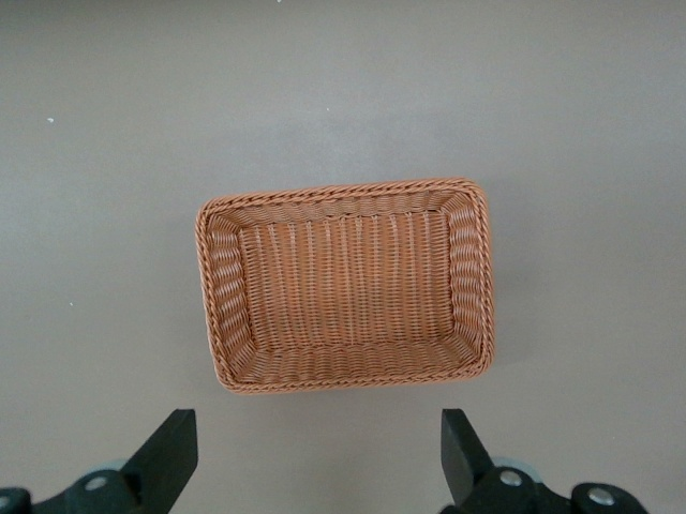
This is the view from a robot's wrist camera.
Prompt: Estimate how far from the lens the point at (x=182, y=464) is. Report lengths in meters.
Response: 0.138 m.

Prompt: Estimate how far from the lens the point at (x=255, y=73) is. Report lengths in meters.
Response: 0.522 m.

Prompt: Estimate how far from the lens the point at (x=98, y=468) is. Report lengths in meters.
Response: 0.592 m.

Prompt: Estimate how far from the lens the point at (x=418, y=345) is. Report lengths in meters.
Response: 0.549 m.

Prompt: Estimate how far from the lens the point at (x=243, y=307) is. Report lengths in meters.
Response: 0.547 m.

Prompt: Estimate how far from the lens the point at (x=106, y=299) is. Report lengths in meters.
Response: 0.562 m.

